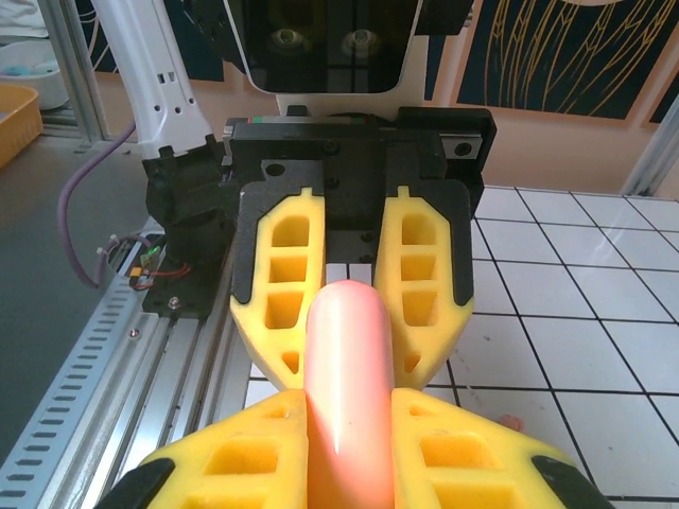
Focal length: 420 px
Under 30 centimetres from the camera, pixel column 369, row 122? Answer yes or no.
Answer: Yes
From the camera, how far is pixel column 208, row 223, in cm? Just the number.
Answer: 44.9
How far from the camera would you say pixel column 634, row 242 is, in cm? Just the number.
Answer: 63.3
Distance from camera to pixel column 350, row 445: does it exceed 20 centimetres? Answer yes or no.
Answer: No
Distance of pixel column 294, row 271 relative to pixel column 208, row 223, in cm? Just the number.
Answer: 35.1
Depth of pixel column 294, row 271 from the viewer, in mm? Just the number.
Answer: 125
